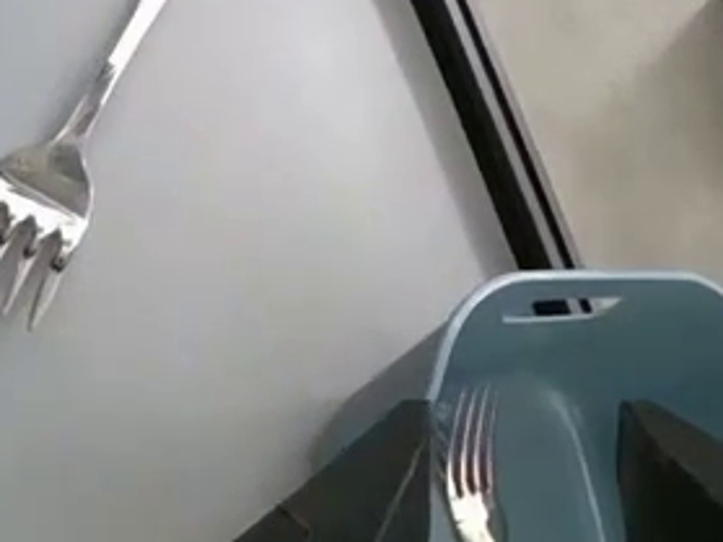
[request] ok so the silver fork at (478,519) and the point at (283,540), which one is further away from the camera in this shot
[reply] The silver fork at (478,519) is more distant.
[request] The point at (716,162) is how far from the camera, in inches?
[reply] It's about 86.4 inches away.
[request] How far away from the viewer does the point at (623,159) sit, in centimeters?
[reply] It's 193.9 centimeters away.
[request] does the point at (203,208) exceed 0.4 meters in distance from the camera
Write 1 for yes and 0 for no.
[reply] 0
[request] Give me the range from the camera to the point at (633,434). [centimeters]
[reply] Depth: 9.6 centimeters.
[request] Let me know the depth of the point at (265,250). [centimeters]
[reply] It's roughly 27.4 centimeters from the lens.
